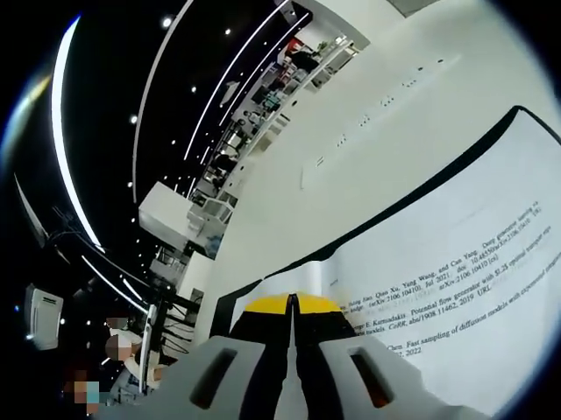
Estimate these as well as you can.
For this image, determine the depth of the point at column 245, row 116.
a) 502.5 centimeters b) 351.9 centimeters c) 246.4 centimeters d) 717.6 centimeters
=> a
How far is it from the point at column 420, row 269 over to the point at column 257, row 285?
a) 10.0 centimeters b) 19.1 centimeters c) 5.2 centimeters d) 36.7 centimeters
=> b
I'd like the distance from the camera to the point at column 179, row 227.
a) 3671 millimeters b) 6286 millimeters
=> a
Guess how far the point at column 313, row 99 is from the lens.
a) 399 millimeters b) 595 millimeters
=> b
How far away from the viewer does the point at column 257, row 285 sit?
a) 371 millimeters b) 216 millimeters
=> b
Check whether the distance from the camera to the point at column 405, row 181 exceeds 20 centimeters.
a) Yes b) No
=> b
